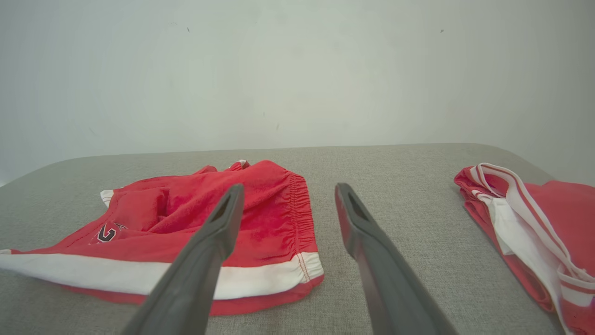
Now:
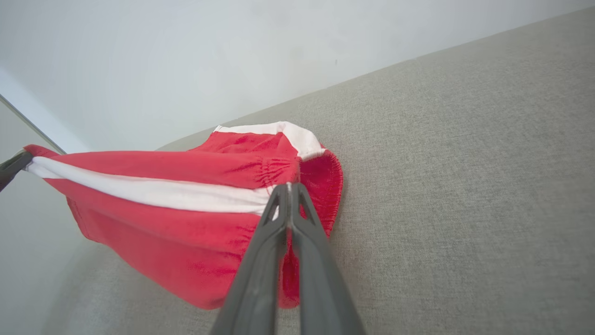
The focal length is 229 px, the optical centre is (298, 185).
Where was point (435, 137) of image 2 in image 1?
[329, 222]
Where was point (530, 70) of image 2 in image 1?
[402, 185]
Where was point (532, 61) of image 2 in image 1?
[406, 178]
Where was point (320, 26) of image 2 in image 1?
[270, 96]
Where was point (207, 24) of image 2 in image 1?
[166, 58]
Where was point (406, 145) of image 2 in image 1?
hidden
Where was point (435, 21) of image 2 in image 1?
[358, 121]
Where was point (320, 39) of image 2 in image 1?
[268, 106]
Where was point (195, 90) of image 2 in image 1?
[134, 110]
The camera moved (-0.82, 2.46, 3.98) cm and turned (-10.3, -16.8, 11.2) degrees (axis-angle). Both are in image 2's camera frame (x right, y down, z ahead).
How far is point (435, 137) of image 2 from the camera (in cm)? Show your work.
Same point in image 1: (329, 222)
Lens distortion: small
Without the rotation = (329, 222) rotated by (10.3, 16.8, -11.2) degrees = (405, 168)
Shift in y = 168 − 137 = 31 px
Pixels from centre = 168 − 185 = -17 px
Depth = (focal length × move down − pixels from centre × move ahead) ÷ shift = (229 × 2.46 − (-17) × 3.98) ÷ 31 = (563.34 − (-67.66)) ÷ 31 = 631 ÷ 31 = 20.4 cm
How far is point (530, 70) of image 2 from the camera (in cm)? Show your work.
Same point in image 1: (402, 185)
Lens distortion: too large to triangulate
Depth by eye ≈ 20.6 cm
